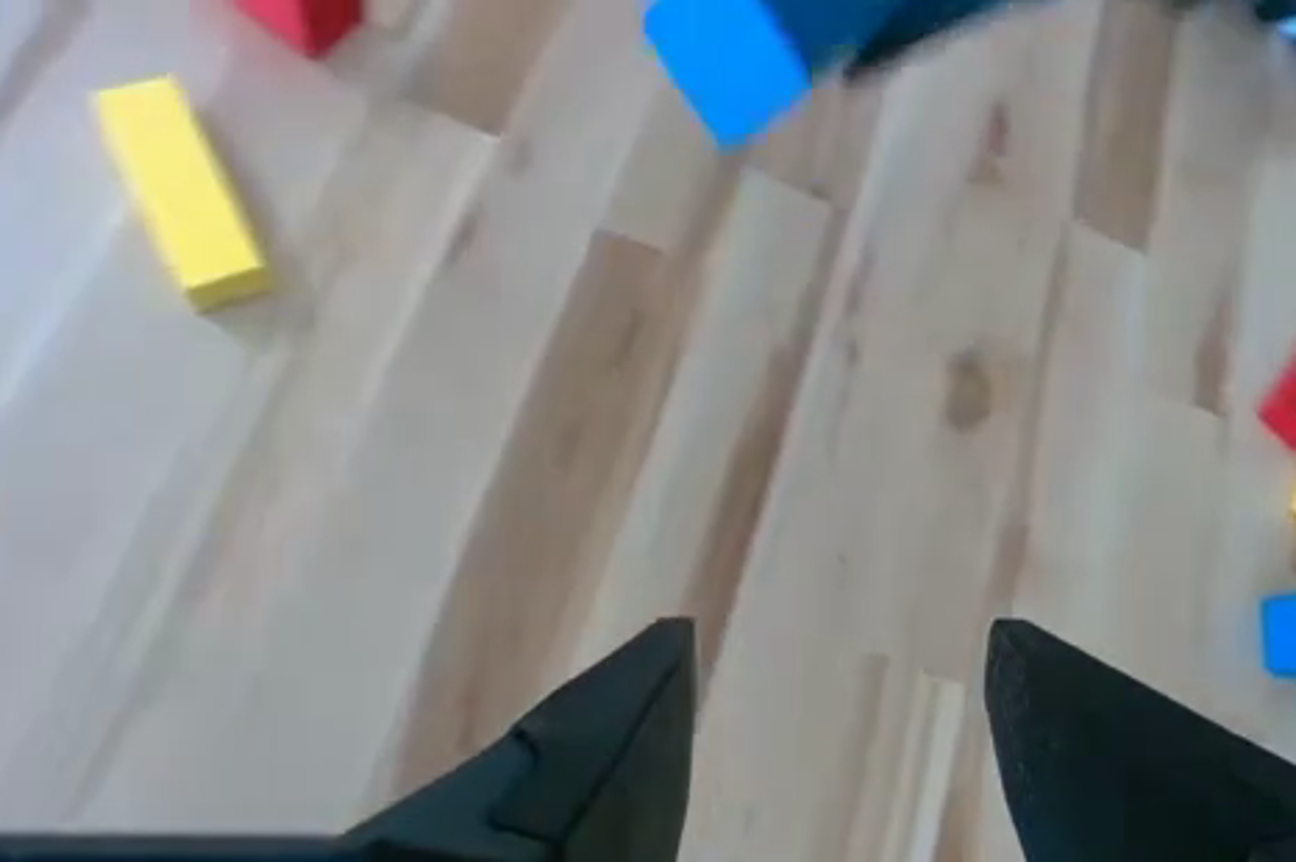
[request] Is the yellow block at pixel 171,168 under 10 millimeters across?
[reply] no
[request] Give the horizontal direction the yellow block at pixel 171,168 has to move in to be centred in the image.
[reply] right
